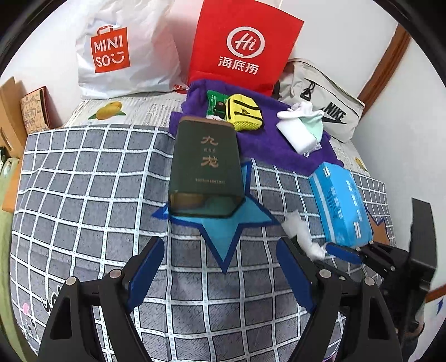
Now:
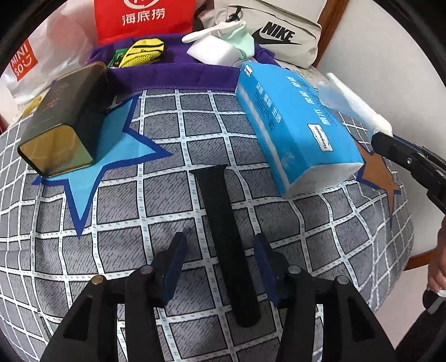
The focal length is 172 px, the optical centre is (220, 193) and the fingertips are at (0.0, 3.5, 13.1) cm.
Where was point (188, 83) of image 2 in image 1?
[285, 164]
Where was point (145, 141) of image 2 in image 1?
[265, 211]
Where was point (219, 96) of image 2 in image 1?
[300, 178]
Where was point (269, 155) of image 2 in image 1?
[327, 231]
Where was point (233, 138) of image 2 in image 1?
[309, 217]
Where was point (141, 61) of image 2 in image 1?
[250, 128]
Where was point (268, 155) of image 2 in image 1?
[326, 231]
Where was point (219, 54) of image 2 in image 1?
[305, 144]
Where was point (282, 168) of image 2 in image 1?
[334, 241]
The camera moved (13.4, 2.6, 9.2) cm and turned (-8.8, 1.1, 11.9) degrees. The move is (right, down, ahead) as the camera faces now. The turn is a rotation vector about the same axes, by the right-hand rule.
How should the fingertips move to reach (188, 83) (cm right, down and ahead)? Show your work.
In image 1: (285, 164)
Lens distortion: too large to triangulate
Depth by eye ≈ 18.7 cm
Right of the camera ≈ -4.2 cm
Down from the camera ≈ -14.4 cm
From the fingertips = (right, down, depth) - fingertips = (-4.2, -14.4, 18.7) - (0.0, 3.5, 13.1) = (-4.2, -17.9, 5.6) cm
Between the fingers? no
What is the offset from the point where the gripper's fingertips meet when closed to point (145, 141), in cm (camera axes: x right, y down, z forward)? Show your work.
In image 1: (265, 211)
Lens distortion: too large to triangulate
Depth by eye ≈ 15.1 cm
Right of the camera ≈ -7.3 cm
Down from the camera ≈ -5.0 cm
From the fingertips = (right, down, depth) - fingertips = (-7.3, -5.0, 15.1) - (0.0, 3.5, 13.1) = (-7.3, -8.5, 2.0) cm
Between the fingers? no
